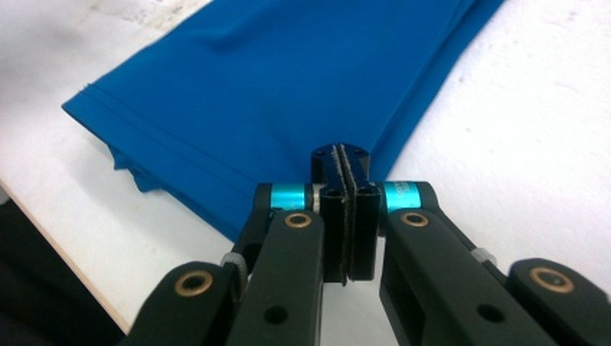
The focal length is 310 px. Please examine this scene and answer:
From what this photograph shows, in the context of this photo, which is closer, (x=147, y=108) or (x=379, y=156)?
(x=379, y=156)

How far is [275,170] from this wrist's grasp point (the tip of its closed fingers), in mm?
27

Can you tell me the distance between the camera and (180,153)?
0.482ft

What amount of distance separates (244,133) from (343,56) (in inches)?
2.64

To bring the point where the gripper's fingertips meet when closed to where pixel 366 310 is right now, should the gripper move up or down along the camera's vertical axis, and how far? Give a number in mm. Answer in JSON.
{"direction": "down", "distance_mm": 42}

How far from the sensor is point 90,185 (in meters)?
0.172

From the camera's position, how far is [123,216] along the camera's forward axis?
0.512 ft

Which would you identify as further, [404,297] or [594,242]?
[594,242]

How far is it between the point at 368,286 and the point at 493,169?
0.067 metres

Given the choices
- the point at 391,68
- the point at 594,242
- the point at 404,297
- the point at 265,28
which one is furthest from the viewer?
the point at 265,28

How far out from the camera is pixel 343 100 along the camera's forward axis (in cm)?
14.8

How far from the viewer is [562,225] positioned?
107 mm

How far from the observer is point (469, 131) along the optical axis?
0.433ft

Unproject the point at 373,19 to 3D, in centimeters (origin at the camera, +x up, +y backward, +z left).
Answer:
(8.4, -17.1, -3.8)

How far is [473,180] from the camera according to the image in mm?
122

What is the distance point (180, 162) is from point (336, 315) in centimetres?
9.4

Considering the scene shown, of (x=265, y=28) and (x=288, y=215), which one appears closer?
(x=288, y=215)

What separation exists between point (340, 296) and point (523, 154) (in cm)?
9.0

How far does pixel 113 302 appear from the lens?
0.444 ft

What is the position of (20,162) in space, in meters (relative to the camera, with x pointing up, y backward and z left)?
(0.007, -0.196, 0.179)

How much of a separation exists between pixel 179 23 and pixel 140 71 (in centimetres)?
5.4

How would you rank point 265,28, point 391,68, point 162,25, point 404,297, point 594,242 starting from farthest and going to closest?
point 162,25 > point 265,28 > point 391,68 > point 594,242 > point 404,297

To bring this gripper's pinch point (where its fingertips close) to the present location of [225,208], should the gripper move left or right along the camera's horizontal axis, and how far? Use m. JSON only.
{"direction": "left", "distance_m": 0.040}

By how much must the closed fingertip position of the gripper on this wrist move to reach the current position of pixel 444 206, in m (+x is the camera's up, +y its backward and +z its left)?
(-0.007, -0.007, -0.045)

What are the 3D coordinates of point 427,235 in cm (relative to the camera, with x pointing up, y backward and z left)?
(-1.3, -6.6, -2.6)

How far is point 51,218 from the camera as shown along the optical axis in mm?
167

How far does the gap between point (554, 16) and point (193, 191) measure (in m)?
0.187
